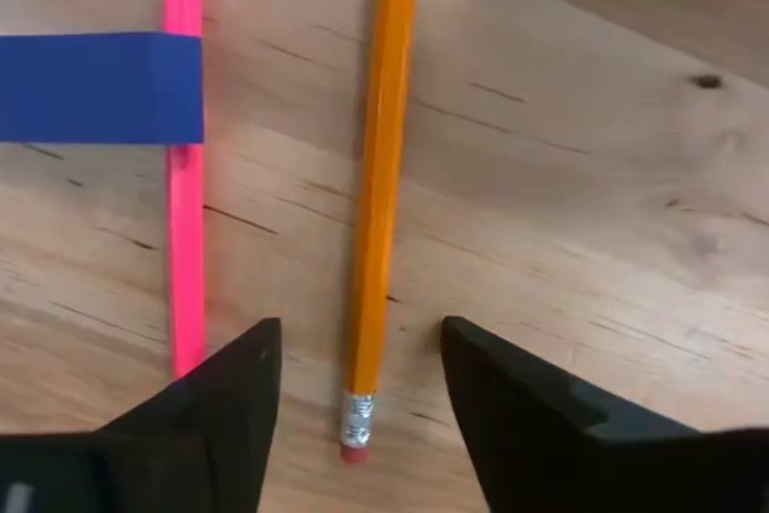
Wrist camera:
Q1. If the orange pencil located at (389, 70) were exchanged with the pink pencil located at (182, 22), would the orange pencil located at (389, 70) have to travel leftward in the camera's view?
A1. yes

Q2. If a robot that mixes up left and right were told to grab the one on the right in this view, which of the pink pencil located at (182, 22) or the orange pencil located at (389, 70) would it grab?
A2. the pink pencil

